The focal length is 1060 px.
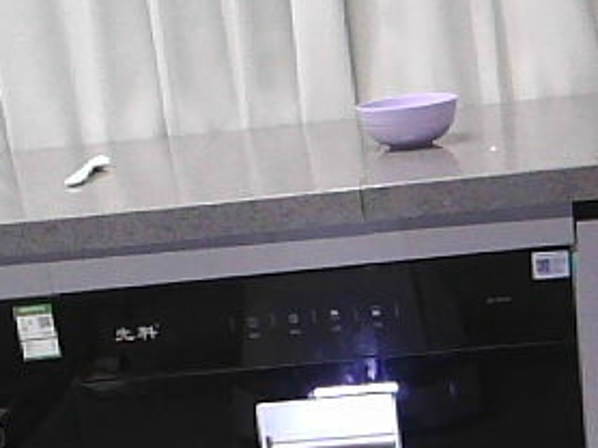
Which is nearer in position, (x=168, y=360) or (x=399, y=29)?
(x=168, y=360)

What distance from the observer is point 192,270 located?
1208 millimetres

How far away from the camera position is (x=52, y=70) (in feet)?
6.077

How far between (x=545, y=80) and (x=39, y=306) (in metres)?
0.904

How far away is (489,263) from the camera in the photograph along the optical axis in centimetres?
116.1

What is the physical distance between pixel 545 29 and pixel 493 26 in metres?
0.084

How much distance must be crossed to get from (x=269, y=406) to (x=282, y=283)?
150 mm

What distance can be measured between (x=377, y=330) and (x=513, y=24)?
2.408 feet

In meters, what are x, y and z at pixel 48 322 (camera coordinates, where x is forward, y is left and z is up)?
(1.247, 0.285, -0.113)

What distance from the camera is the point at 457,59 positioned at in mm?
1738

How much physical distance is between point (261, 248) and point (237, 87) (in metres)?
0.659

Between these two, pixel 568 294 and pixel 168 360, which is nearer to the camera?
pixel 568 294

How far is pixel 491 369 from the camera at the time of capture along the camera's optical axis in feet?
3.904

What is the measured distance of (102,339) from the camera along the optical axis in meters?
1.243

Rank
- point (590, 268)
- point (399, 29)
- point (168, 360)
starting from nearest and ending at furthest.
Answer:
point (590, 268), point (168, 360), point (399, 29)

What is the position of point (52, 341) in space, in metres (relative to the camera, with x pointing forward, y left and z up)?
(1.252, 0.282, -0.136)

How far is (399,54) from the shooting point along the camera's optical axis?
69.42 inches

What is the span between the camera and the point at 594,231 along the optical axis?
113.0 cm

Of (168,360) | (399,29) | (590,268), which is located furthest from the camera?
(399,29)

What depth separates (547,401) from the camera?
3.902ft

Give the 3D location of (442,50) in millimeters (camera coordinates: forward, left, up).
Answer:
(1729, -231, 280)

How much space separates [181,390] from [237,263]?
170 mm

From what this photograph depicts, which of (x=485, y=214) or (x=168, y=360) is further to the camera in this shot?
(x=168, y=360)
